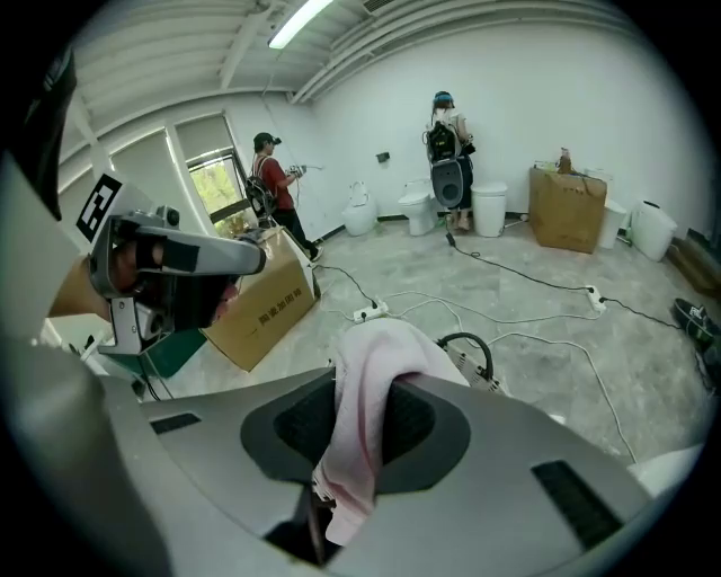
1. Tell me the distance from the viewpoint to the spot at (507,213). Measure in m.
1.683 m
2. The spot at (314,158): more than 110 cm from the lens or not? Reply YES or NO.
YES
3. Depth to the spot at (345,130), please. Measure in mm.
2208 mm
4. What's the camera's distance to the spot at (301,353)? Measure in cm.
98.8 cm
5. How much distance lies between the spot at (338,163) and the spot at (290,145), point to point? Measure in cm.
89.4 cm
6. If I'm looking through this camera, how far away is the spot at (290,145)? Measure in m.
2.176 m
